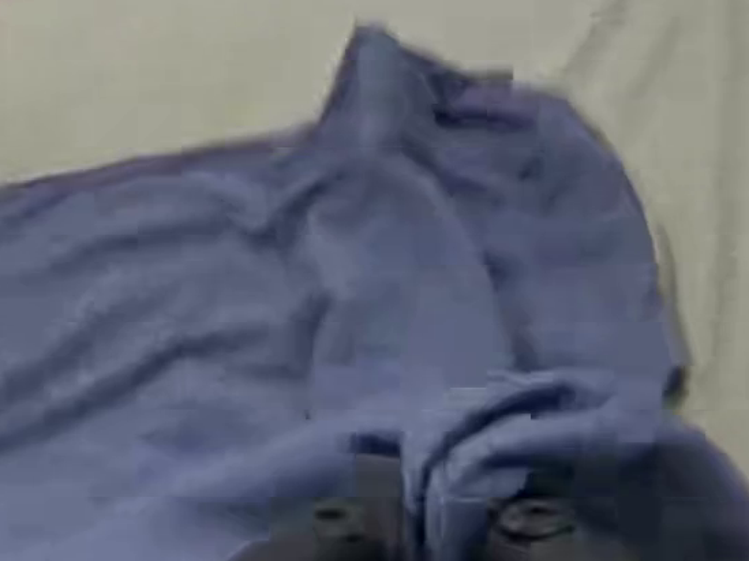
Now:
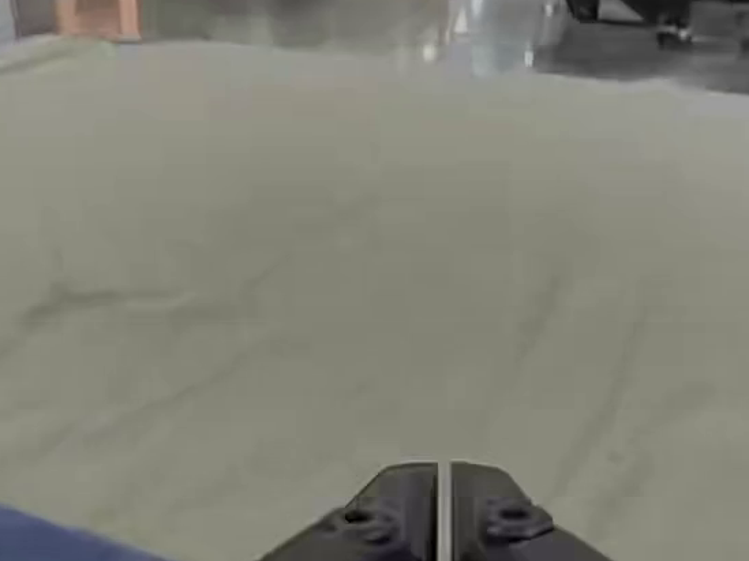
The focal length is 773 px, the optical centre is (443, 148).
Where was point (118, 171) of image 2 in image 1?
out of view
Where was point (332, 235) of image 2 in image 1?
out of view
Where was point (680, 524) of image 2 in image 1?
[233, 447]
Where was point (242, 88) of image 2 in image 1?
out of view
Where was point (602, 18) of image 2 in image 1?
out of view
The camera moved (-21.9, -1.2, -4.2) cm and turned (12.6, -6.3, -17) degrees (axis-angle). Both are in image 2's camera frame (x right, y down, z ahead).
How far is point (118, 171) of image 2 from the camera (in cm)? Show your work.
In image 1: out of view, so can't triangulate
Estimated depth ≈ 74.2 cm
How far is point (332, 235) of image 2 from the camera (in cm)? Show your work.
In image 1: out of view, so can't triangulate
Estimated depth ≈ 62.9 cm
